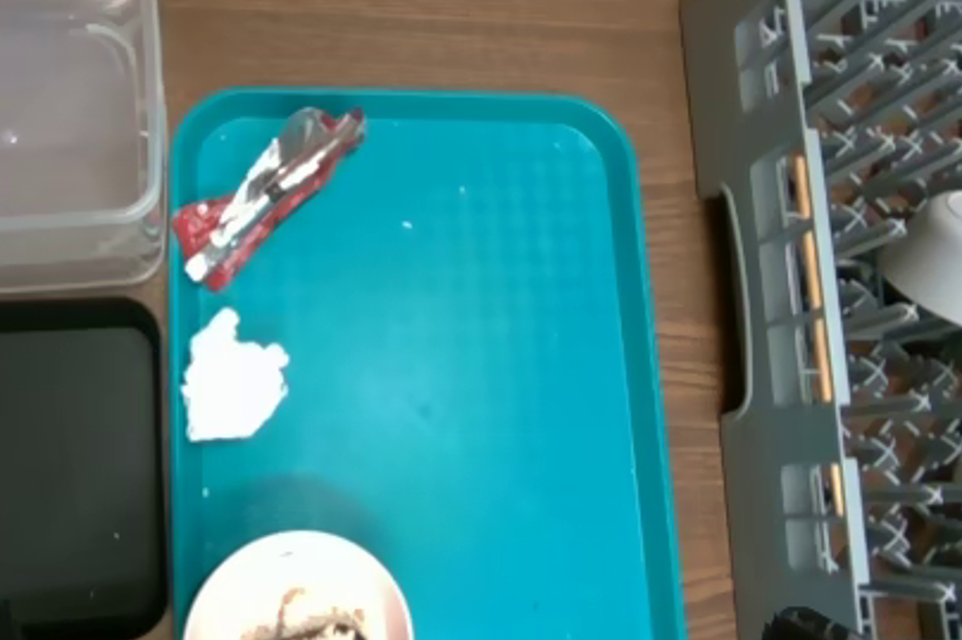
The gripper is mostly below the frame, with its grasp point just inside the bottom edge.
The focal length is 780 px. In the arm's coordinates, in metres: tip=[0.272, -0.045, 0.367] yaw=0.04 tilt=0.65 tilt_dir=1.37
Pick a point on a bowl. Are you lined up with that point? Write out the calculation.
Bowl: pixel (289, 565)
Spot straight below the gripper: (283, 532)
Offset right in the image ≈ 0.004 m
Offset up in the image ≈ -0.018 m
Image right, in the arm's axes = (cos(yaw), sin(yaw)) = (cos(0.04), sin(0.04)) = (0.999, 0.040)
Image up, in the arm's axes = (-sin(yaw), cos(yaw)) = (-0.040, 0.999)
Move = offset right × image right + offset up × image up = 0.004 × (0.999, 0.040) + (-0.018) × (-0.040, 0.999) = (0.005, -0.018) m
Target = tip + move = (0.272, -0.045) + (0.005, -0.018) = (0.277, -0.063) m
Length of the move = √(0.005² + (-0.018)²) = 0.019 m
Lined up (within 0.02 m)? 0.019 < 0.02, so yes
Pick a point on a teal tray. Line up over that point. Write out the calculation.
Teal tray: pixel (458, 446)
Spot straight below the gripper: (283, 532)
Offset right in the image ≈ 0.108 m
Offset up in the image ≈ 0.052 m
Image right, in the arm's axes = (cos(yaw), sin(yaw)) = (cos(0.04), sin(0.04)) = (0.999, 0.040)
Image up, in the arm's axes = (-sin(yaw), cos(yaw)) = (-0.040, 0.999)
Move = offset right × image right + offset up × image up = 0.108 × (0.999, 0.040) + 0.052 × (-0.040, 0.999) = (0.106, 0.056) m
Target = tip + move = (0.272, -0.045) + (0.106, 0.056) = (0.378, 0.011) m
Length of the move = √(0.106² + 0.056²) = 0.120 m
Lined up to begin with (within 0.02 m)? 0.120 ≥ 0.02, so no
